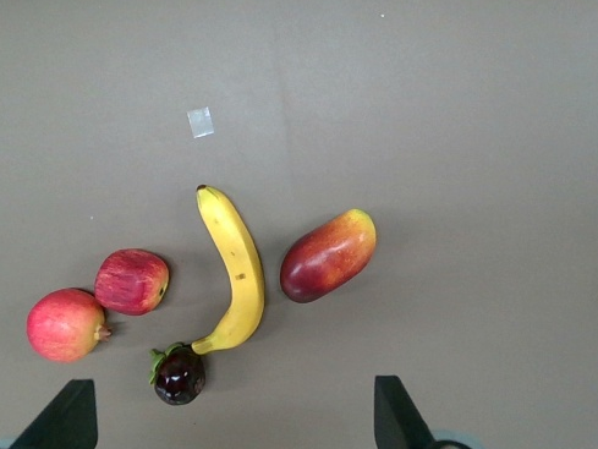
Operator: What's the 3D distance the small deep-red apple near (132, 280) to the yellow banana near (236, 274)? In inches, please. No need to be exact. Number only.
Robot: 4
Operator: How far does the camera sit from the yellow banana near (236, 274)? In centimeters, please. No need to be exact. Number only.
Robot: 51
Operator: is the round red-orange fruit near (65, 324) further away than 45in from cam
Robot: No
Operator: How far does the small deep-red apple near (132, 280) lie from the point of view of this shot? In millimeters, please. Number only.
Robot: 481
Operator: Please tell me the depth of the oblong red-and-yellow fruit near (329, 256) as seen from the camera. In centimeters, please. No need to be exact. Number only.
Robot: 49
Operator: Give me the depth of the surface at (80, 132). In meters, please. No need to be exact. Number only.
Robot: 0.51
